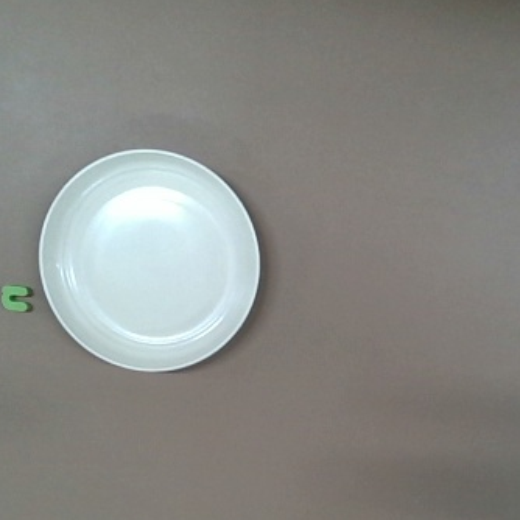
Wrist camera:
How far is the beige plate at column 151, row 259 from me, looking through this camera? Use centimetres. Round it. 56 cm
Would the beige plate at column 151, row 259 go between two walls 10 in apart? Yes
